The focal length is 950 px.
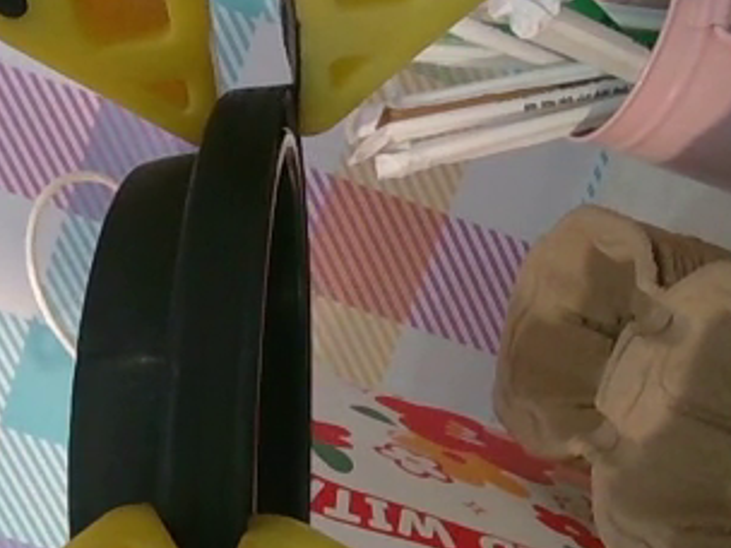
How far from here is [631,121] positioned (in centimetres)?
39.7

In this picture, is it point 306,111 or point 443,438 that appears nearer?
point 306,111

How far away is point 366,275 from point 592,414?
300 mm

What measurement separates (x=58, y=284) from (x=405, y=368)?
0.266m

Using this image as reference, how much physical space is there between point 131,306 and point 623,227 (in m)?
0.331

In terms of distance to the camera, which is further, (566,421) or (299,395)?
(566,421)

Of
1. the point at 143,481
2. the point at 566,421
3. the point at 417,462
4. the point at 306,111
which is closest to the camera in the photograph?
the point at 143,481

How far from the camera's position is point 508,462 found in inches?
17.81

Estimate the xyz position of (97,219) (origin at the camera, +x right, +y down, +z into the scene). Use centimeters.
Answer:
(-19.5, -3.9, 66.9)

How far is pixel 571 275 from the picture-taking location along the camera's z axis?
46.9 cm

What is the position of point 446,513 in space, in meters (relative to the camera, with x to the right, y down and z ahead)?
(0.028, 0.086, 0.354)

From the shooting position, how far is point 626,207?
62.7 centimetres

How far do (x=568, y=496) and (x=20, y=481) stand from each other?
44.5 centimetres

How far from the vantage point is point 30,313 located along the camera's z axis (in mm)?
678

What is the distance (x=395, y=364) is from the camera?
2.386ft

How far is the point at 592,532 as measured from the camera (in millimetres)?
403

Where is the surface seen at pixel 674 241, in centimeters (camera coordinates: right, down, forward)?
(12.2, -1.4, 40.5)

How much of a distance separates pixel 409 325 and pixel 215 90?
61.1cm

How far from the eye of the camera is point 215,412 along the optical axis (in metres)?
0.088

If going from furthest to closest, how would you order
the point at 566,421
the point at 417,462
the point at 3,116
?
the point at 3,116 > the point at 566,421 > the point at 417,462

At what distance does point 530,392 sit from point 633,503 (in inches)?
4.36

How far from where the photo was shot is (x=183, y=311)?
0.091m

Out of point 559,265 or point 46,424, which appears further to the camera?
point 46,424
